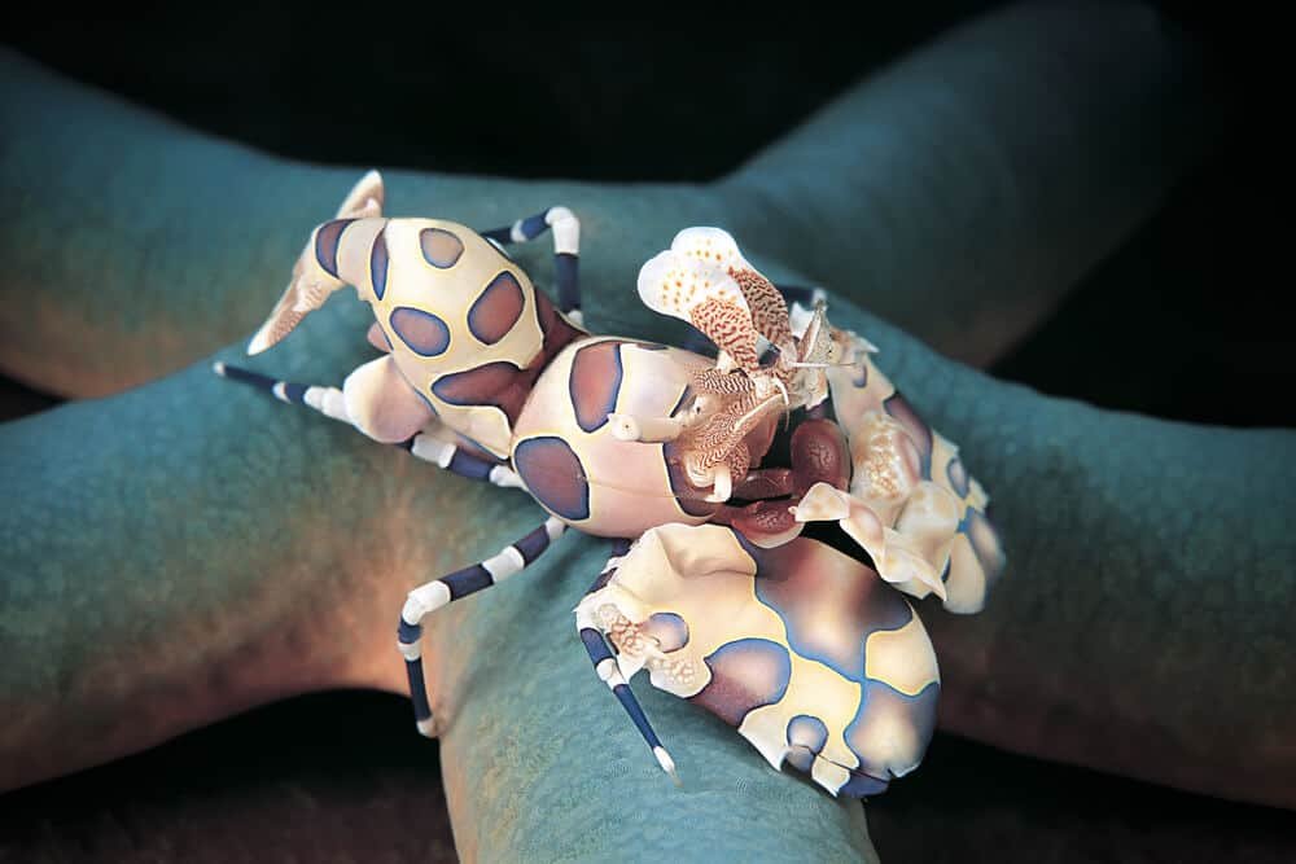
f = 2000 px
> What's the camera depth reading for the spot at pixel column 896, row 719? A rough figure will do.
104 millimeters
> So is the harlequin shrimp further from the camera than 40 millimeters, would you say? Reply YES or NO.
YES
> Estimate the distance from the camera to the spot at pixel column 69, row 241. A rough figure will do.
151 millimeters
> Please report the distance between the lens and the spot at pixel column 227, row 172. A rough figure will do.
150 millimeters
